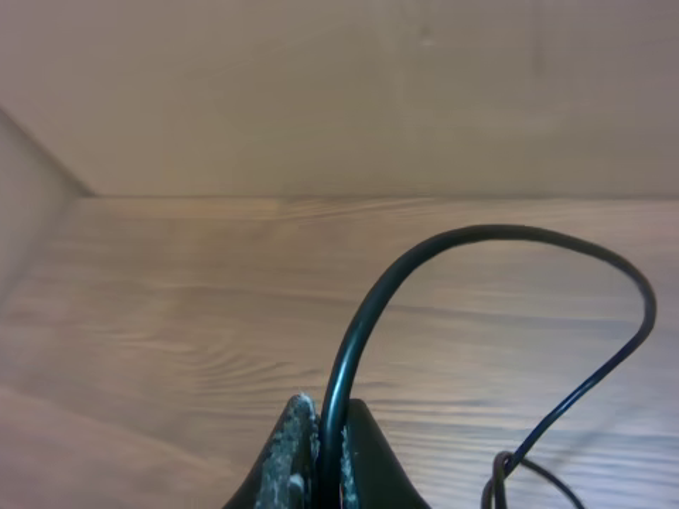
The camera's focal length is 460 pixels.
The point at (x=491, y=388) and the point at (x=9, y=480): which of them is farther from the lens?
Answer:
the point at (x=9, y=480)
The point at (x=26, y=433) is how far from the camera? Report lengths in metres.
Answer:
0.628 metres
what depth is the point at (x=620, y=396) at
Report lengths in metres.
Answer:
0.404 metres
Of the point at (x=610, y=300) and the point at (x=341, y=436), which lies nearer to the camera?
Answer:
the point at (x=341, y=436)
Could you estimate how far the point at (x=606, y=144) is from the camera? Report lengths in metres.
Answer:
0.465 metres
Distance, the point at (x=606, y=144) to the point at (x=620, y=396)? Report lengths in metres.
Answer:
0.247 metres
